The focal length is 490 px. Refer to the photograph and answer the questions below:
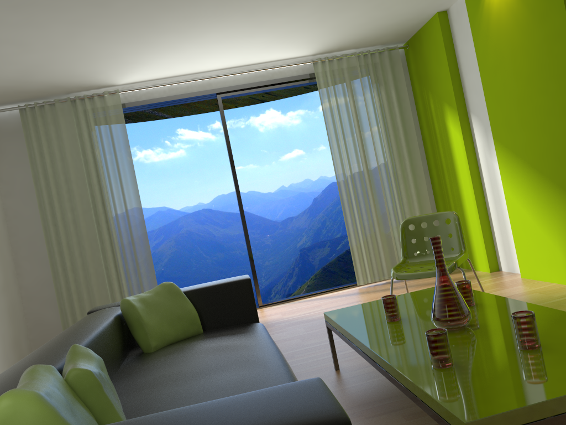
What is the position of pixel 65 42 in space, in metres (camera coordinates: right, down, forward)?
(-1.71, -1.34, 3.86)

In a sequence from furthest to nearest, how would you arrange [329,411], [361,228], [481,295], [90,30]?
[361,228] → [90,30] → [481,295] → [329,411]

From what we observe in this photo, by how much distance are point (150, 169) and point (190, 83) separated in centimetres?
615

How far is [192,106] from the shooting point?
11.5 metres

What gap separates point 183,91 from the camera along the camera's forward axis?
5.38m

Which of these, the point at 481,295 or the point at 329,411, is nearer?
the point at 329,411

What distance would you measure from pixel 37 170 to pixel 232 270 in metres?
6.88

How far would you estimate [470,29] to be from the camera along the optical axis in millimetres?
4556

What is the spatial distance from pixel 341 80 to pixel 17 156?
11.7 ft

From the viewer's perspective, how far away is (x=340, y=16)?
4464 millimetres

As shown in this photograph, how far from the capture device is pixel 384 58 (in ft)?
18.3

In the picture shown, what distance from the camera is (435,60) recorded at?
5.08 meters

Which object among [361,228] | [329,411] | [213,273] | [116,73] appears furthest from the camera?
[213,273]

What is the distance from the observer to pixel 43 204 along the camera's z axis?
5053 mm

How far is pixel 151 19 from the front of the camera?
148 inches

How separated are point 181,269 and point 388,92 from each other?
7196 millimetres

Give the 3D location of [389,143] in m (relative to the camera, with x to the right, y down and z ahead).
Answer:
(1.22, -0.79, 5.58)

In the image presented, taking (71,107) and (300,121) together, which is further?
(300,121)

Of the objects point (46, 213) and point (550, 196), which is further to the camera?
point (46, 213)

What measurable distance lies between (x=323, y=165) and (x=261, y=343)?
30.8ft

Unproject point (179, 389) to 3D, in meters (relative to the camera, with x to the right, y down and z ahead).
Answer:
(-0.41, 0.70, 1.93)

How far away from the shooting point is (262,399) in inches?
36.9

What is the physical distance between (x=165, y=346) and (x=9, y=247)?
3223mm
